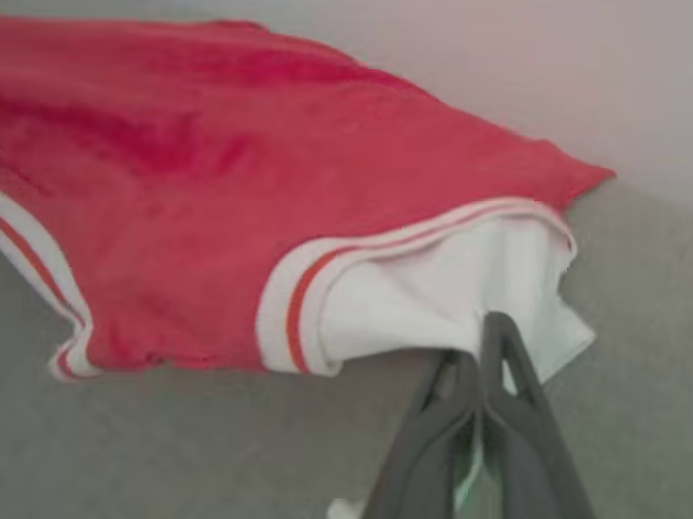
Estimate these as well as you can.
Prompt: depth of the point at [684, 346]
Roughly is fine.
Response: 8 in.

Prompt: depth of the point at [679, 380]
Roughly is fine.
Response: 8 in.

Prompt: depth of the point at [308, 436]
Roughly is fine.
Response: 8 in.

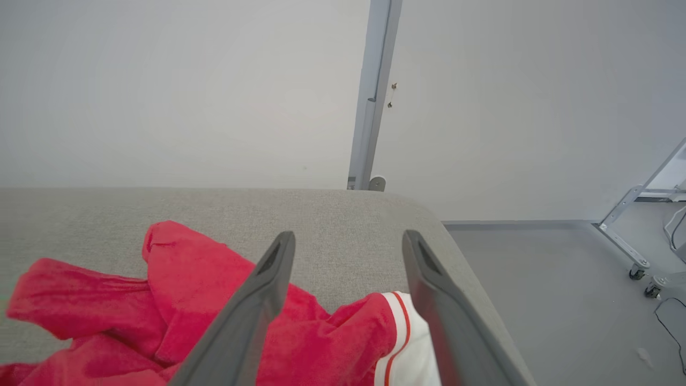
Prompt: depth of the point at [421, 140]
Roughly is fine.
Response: 26 in.

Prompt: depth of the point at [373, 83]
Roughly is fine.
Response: 22 in.

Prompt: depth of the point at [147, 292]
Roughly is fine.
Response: 9 in.

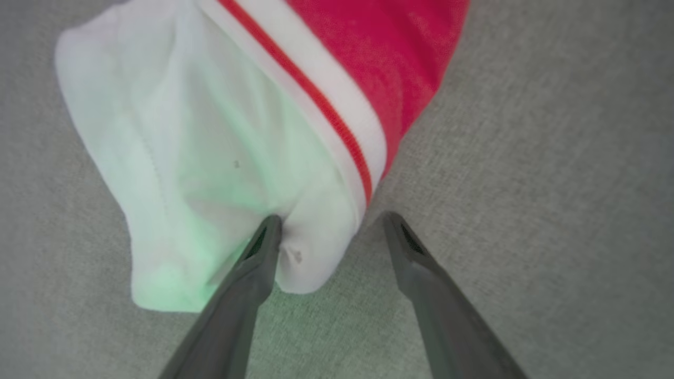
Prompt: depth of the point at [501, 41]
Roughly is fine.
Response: 4 in.

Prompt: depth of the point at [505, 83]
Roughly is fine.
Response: 4 in.

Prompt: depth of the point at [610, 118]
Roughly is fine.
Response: 4 in.

